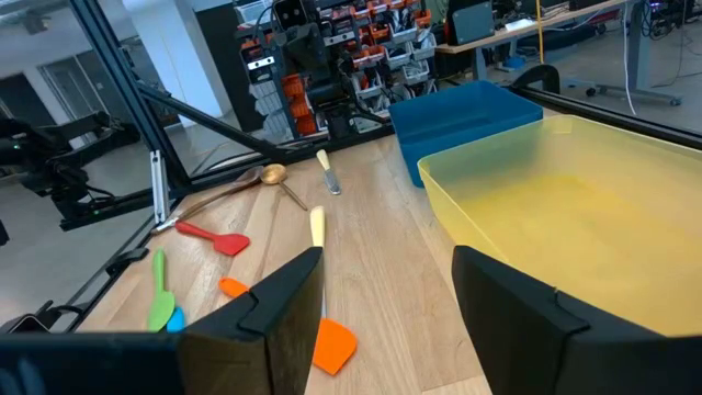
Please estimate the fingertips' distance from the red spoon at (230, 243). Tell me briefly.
About 0.427 meters from the red spoon at (230, 243).
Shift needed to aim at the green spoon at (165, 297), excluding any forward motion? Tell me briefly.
The offset is 0.229 meters left and 0.194 meters down.
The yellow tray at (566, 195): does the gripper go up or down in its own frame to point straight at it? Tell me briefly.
Move the gripper down.
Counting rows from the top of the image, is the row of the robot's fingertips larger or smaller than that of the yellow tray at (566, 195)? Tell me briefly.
The row number is larger for the robot's fingertips.
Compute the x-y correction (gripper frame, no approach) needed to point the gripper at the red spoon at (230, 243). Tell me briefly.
Move the gripper 0.182 meters left and 0.176 meters down.
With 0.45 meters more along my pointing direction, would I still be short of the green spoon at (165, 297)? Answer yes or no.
no
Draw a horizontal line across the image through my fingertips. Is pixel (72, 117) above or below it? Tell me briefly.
Pixel (72, 117) appears above the fingertips in the image.
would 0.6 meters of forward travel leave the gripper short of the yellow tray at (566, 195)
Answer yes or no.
no
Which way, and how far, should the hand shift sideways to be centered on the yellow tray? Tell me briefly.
That's 0.221 meters right.
